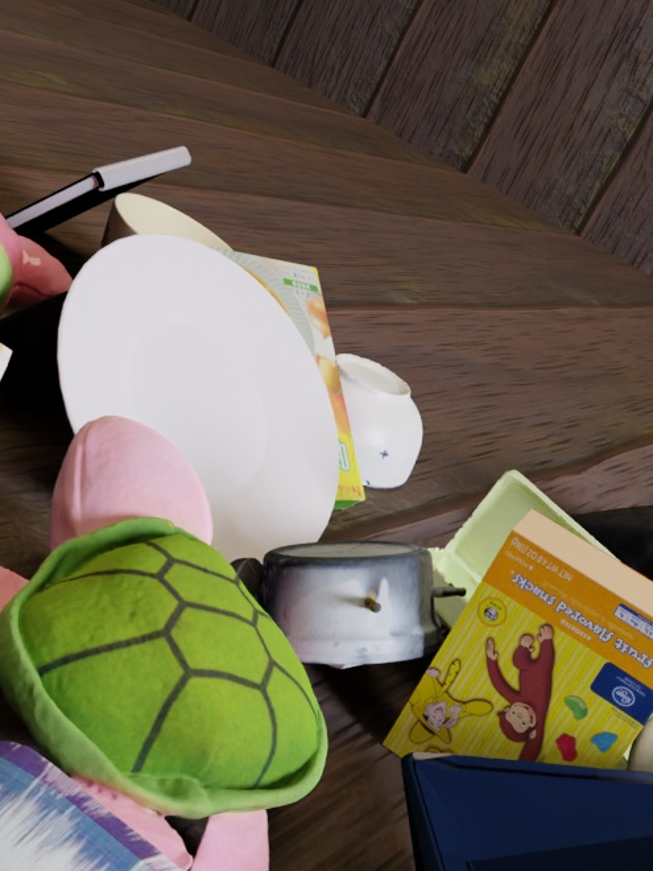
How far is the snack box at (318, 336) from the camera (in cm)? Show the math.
Edge pixels: (240, 251), (358, 503)
Real size ≈ 17.6 cm
Size in pixels = √((358 - 240)² + (503 - 251)²) = 278 px
Focal length ≈ 1210 px
Depth = focal length × real size / size in pixels = 1210 × 17.6 / 278 = 76.6 cm
